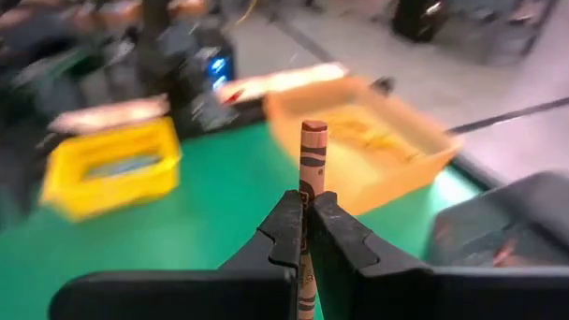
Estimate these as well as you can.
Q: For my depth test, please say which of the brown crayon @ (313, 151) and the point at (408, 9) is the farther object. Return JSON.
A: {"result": "point at (408, 9)"}
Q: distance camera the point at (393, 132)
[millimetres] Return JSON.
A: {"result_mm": 522}
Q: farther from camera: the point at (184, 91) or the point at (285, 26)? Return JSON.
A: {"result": "point at (285, 26)"}
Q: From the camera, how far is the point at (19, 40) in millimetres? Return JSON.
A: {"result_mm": 168}
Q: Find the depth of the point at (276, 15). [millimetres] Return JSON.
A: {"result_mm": 3924}
